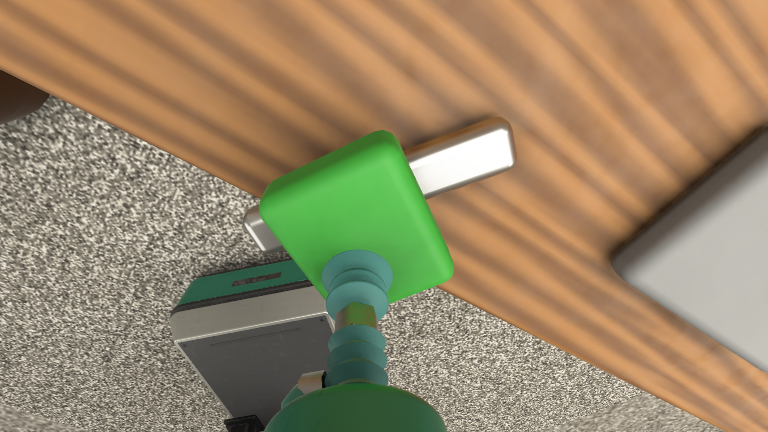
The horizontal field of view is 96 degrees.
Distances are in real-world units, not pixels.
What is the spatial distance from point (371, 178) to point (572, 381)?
176.5cm

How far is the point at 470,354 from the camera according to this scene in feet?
4.45

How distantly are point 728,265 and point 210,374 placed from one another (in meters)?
1.08

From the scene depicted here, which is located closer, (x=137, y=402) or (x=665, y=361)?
(x=665, y=361)

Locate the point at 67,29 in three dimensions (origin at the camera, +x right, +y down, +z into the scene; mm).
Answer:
(-118, -69, 129)

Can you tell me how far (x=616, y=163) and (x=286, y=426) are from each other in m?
0.18

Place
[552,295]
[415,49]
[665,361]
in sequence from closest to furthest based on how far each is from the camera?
[415,49] → [552,295] → [665,361]

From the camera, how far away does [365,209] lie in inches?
4.24

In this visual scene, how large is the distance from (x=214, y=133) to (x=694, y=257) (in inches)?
9.46

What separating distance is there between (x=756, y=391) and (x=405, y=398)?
1.274 feet

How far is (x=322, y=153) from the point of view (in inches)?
6.26

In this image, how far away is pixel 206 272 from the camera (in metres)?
1.08

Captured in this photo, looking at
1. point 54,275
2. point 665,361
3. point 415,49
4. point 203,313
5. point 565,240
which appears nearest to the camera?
point 415,49

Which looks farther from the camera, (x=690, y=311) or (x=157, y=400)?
(x=157, y=400)

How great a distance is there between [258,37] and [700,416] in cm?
43.7

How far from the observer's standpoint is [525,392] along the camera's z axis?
1.51 metres

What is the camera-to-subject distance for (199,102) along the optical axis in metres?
0.14

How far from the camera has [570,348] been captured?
9.51 inches

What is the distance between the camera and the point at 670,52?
5.74 inches

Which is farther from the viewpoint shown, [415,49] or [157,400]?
[157,400]

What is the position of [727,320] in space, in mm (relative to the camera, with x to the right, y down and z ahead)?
(201, 61, 202)

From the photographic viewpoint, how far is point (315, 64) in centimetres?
14.0

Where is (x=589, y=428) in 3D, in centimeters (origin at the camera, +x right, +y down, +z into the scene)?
(100.8, 104.3, 169.7)
